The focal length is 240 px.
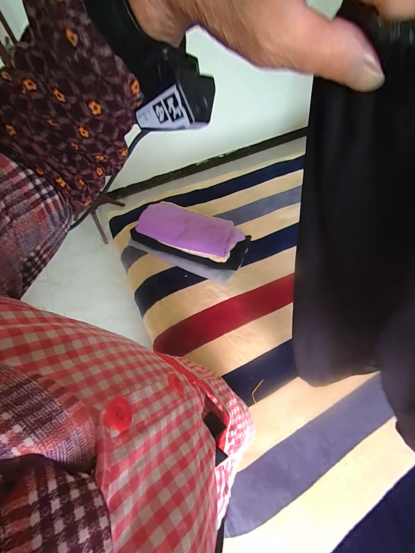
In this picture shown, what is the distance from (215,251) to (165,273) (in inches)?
9.96

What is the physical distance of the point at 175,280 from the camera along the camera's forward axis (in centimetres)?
99.5

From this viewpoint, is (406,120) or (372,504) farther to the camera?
(372,504)

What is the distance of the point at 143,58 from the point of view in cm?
16.5

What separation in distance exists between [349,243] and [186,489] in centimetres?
24.1

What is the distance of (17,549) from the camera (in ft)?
0.316

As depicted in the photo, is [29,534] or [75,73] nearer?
[29,534]

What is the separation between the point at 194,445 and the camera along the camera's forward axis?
0.701 feet

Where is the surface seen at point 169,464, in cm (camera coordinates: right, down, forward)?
(-3.2, 15.7, 19.1)

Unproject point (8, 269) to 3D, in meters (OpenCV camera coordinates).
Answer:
(-0.181, -0.006, 0.212)

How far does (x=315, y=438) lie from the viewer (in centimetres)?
68.8

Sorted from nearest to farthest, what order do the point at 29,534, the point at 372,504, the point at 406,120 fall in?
the point at 29,534, the point at 406,120, the point at 372,504

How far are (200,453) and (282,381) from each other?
63.5 cm

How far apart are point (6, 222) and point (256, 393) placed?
78.3 cm

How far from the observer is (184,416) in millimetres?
233

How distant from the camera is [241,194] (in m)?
1.244

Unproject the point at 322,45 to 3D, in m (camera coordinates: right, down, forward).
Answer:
(0.053, -0.106, 0.114)

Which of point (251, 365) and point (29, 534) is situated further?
point (251, 365)

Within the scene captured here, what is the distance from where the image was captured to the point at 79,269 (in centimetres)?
149.9

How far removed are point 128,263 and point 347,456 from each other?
101.8 cm

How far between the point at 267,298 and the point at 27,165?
852mm

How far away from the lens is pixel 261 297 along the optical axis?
3.099 feet

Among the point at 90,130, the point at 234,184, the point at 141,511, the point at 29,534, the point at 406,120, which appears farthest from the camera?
the point at 234,184
